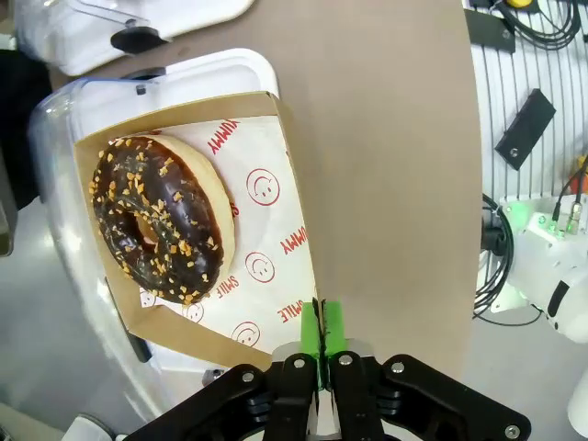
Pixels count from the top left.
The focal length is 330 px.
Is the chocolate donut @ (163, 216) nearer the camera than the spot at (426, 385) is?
No.
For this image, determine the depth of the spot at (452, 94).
35.1 cm.
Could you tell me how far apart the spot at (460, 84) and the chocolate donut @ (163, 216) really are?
37.4 cm.
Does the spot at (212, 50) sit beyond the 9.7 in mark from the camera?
Yes.
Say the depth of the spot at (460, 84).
34.6 cm.
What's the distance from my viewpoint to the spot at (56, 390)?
208.6 cm.
